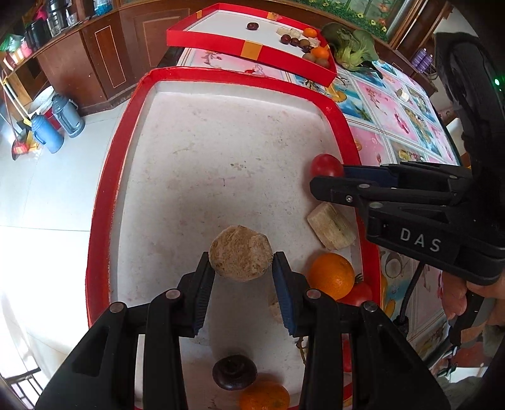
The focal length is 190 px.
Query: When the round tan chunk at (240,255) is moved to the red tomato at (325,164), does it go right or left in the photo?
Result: Right.
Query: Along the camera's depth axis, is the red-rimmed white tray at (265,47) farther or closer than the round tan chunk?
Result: Farther.
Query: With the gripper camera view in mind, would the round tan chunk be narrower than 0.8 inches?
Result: Nope.
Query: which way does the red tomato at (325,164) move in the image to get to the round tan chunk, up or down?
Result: Down.
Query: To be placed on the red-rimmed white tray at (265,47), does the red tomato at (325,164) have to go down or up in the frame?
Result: Up.
